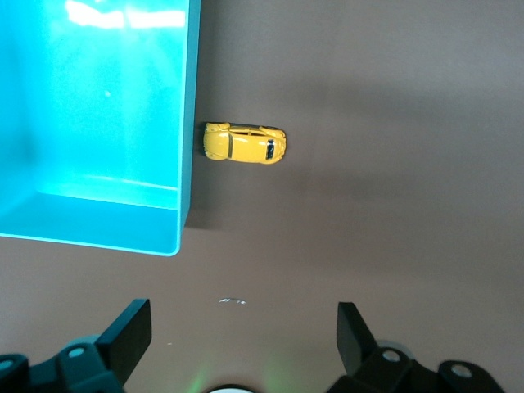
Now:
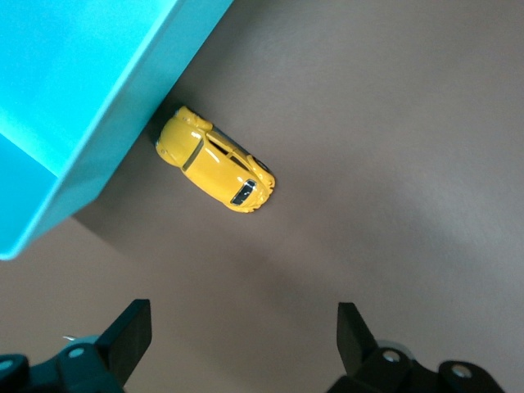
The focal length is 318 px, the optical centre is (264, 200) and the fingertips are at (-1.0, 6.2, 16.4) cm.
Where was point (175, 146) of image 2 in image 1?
[217, 148]
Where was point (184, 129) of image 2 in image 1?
[216, 135]
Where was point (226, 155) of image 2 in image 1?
[247, 134]
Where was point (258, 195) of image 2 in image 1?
[279, 146]
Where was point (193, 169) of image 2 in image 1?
[235, 154]
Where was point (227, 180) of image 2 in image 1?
[257, 148]
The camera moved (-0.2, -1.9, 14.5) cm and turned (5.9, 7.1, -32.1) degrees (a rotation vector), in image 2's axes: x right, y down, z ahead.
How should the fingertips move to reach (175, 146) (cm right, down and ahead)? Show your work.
Same point in image 1: (217, 148)
Lens distortion: small
With the camera's turn undone = (217, 148) rotated by (-5.9, -7.1, 32.1) degrees = (205, 151)
Parallax in x = 205 - 175 = 30 px
Pixels from centre = 205 - 264 = -59 px
Depth = (focal length × move right - pixels from centre × move ahead) / parallax = (318 × (-0.2) - (-59) × 14.5) / 30 = (-63.6 - (-855.5)) / 30 = 791.9 / 30 = 26.4 cm
Right of the camera = (x - centre x) × depth / focal length = (175 - 264) × 26.4 / 318 = -7.4 cm
Down from the camera = (y - centre y) × depth / focal length = (146 - 200) × 26.4 / 318 = -4.5 cm
Offset = (right, down, depth) - fingertips = (-7.4, -4.5, 26.4) - (-1.0, 6.2, 16.4) = (-6.4, -10.7, 10.0) cm
Between the fingers? no
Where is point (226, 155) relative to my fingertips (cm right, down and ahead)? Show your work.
Same point in image 1: (247, 134)
Lens distortion: small
With the camera's turn undone = (247, 134) rotated by (-5.9, -7.1, 32.1) degrees = (238, 156)
Parallax in x = 238 - 226 = 12 px
Pixels from centre = 238 - 264 = -26 px
Depth = (focal length × move right - pixels from centre × move ahead) / parallax = (318 × (-0.2) - (-26) × 14.5) / 12 = (-63.6 - (-377)) / 12 = 313.4 / 12 = 26.1 cm
Right of the camera = (x - centre x) × depth / focal length = (226 - 264) × 26.1 / 318 = -3.1 cm
Down from the camera = (y - centre y) × depth / focal length = (155 - 200) × 26.1 / 318 = -3.7 cm
Offset = (right, down, depth) - fingertips = (-3.1, -3.7, 26.1) - (-1.0, 6.2, 16.4) = (-2.1, -9.9, 9.7) cm
Between the fingers? no
